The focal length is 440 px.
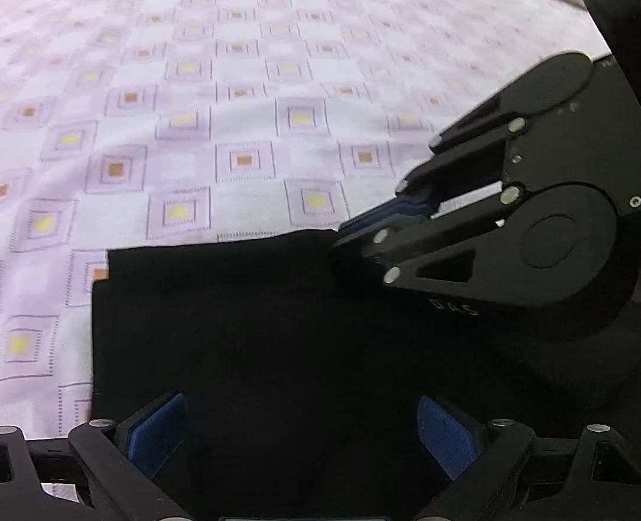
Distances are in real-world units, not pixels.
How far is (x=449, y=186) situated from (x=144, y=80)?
25.5 centimetres

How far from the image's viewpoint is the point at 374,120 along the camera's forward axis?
310 mm

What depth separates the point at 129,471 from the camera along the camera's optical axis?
74 mm

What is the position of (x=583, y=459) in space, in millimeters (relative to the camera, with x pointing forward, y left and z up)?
(73, -56, -40)

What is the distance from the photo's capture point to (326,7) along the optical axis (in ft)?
1.391

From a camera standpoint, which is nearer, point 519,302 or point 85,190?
point 519,302

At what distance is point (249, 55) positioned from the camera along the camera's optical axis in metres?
0.346

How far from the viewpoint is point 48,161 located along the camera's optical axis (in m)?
0.244

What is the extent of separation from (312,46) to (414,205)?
26.0 cm

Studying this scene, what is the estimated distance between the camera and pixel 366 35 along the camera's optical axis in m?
0.398

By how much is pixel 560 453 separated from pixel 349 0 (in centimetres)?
50.4

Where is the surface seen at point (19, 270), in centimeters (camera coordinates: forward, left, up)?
(19.9, 16.3, -0.2)

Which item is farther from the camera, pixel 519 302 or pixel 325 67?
pixel 325 67

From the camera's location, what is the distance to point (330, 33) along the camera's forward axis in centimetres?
38.9

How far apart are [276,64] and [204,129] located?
0.108m

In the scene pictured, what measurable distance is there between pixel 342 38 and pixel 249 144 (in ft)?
0.623

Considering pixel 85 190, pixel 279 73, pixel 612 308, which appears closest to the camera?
pixel 612 308

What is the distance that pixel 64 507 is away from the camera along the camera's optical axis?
5.7 centimetres

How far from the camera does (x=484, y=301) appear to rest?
11.4cm

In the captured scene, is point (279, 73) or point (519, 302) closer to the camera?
point (519, 302)

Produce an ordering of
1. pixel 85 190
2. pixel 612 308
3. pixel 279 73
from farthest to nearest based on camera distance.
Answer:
1. pixel 279 73
2. pixel 85 190
3. pixel 612 308

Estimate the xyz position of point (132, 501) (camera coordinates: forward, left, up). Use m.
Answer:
(0.064, 0.033, -0.042)

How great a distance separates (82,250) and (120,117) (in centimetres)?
11.6
